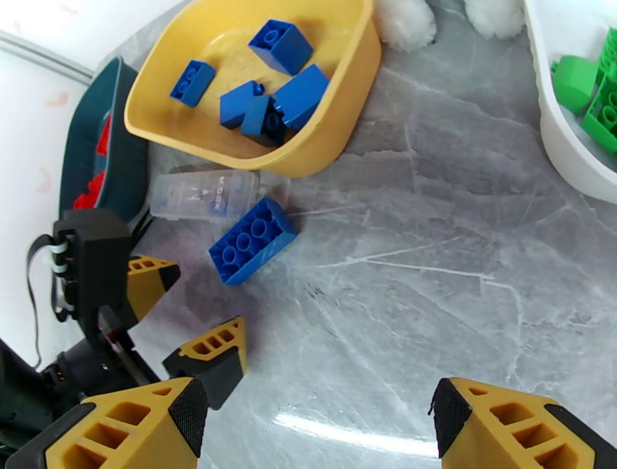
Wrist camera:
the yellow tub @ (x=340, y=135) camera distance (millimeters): 204
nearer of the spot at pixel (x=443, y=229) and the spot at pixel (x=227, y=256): spot at pixel (x=443, y=229)
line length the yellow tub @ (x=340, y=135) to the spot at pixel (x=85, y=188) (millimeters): 390
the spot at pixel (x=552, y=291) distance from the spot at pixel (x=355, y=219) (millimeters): 142
